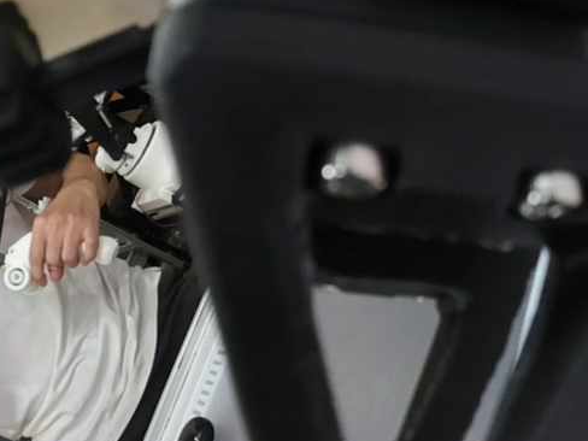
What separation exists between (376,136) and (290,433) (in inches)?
1.21

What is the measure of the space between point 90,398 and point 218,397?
0.370 meters

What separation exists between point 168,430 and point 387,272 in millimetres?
581

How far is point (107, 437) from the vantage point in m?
0.860

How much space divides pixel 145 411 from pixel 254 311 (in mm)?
859

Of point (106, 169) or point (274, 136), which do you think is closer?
point (274, 136)

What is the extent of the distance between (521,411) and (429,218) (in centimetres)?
2.6

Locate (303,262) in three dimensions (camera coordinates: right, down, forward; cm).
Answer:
(0.1, 0.4, 5.8)

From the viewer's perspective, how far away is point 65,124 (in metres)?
0.103

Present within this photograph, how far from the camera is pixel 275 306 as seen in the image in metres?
0.058

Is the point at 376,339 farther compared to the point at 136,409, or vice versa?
the point at 136,409

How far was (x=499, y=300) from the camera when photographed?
10.9cm

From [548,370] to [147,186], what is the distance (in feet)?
2.953

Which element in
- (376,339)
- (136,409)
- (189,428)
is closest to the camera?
(376,339)

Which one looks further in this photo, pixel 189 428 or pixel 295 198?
pixel 189 428

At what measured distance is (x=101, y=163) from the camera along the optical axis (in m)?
0.915

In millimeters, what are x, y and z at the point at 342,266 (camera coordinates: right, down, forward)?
(9, 8, 108)

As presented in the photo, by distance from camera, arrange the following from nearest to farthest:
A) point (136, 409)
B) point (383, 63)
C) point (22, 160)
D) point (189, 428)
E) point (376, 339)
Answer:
point (383, 63), point (22, 160), point (376, 339), point (189, 428), point (136, 409)

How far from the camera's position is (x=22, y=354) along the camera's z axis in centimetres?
82.3

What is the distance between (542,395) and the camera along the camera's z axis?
0.066 metres

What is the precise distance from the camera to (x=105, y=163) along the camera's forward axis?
3.000 ft

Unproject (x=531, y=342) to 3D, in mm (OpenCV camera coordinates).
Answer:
(30, 15, 73)

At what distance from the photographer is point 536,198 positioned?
0.060 metres
